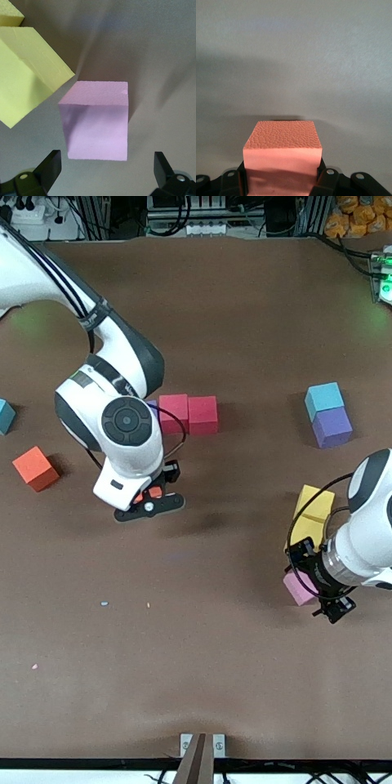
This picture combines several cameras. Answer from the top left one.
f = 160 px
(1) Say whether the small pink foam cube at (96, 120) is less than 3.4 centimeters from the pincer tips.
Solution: No
